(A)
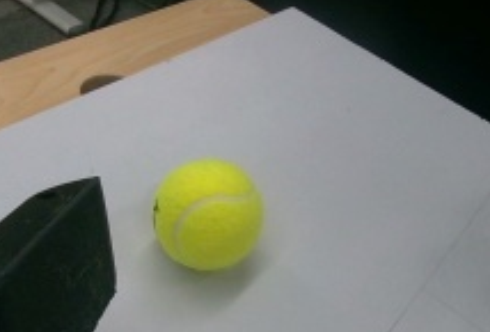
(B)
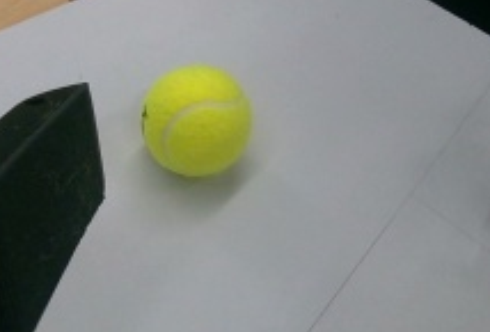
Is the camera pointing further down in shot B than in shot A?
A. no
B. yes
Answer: B. yes
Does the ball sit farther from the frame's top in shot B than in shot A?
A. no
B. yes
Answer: A. no
